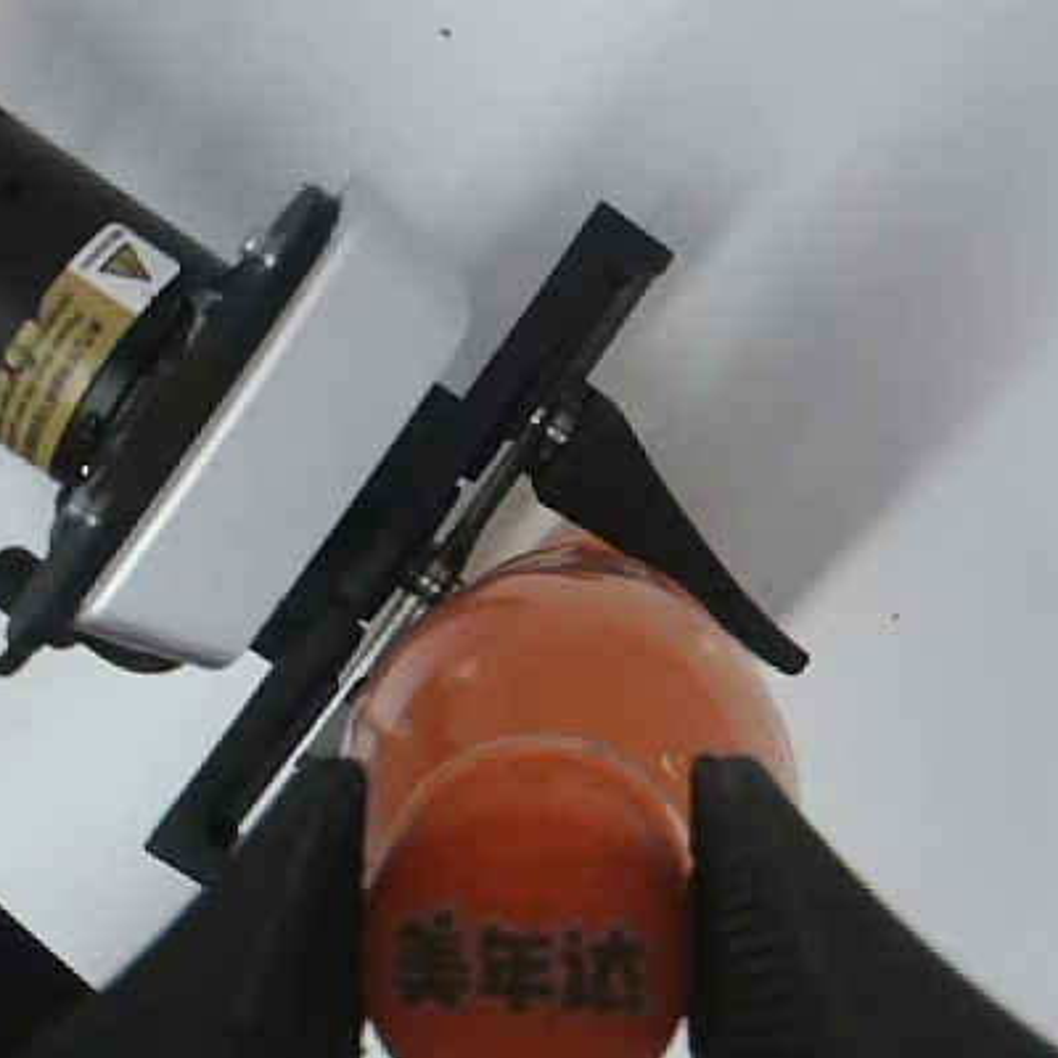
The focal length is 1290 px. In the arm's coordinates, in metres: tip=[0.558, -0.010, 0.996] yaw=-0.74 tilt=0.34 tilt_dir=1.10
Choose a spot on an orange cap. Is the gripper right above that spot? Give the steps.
Orange cap: at (527, 956)
Where the gripper would land: (533, 861)
Error right in the picture ≈ 0.000 m
Error up in the picture ≈ -0.005 m
Picture right, in the arm's axes = (cos(yaw), sin(yaw)) = (cos(-0.74), sin(-0.74)) = (0.738, -0.674)
Picture up, in the arm's axes = (-sin(yaw), cos(yaw)) = (0.674, 0.738)
Move = error right × picture right + error up × picture up = 0.000 × (0.738, -0.674) + (-0.005) × (0.674, 0.738) = (-0.003, -0.004) m
Goal = tip + move = (0.558, -0.010) + (-0.003, -0.004) = (0.555, -0.014) m
Distance to move = √((-0.003)² + (-0.004)²) = 0.005 m
Lined up (within 0.02 m)? 0.005 < 0.02, so yes
